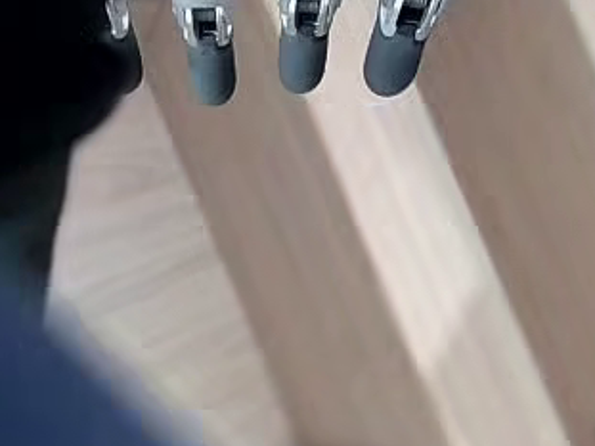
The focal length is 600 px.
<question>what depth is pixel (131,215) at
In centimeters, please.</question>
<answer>63.1cm.</answer>
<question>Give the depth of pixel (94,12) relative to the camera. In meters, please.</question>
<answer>0.080m.</answer>
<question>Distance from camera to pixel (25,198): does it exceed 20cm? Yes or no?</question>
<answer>No.</answer>
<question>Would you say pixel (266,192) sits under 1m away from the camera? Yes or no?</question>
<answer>Yes.</answer>
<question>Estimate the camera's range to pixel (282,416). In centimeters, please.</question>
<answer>66.8cm.</answer>
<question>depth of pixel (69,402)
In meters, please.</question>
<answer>0.095m.</answer>
